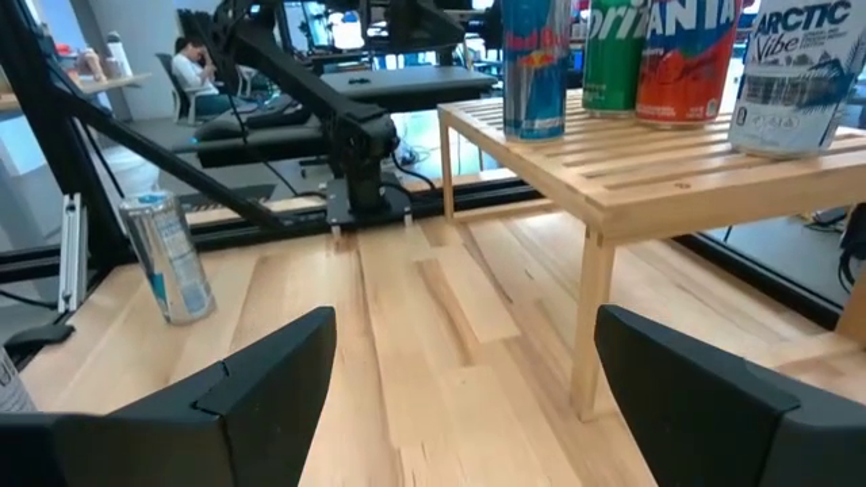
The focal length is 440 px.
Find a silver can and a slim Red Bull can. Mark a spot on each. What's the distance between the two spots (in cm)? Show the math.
Silver can: at (152, 214), depth: about 40.8 cm
Slim Red Bull can: at (539, 35), depth: about 32.9 cm
Offset across the image: about 36.6 cm
Depth offset = 40.8 - 32.9 = 7.9 cm
Straight-line distance = sqrt(offset across the image^2 + depth offset^2) = sqrt(36.6^2 + 7.9^2) = 37.4 cm
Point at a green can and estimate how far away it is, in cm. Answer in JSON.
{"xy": [617, 19], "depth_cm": 38.6}
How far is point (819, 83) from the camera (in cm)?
25.5
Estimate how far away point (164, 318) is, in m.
0.46
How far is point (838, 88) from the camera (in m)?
0.26
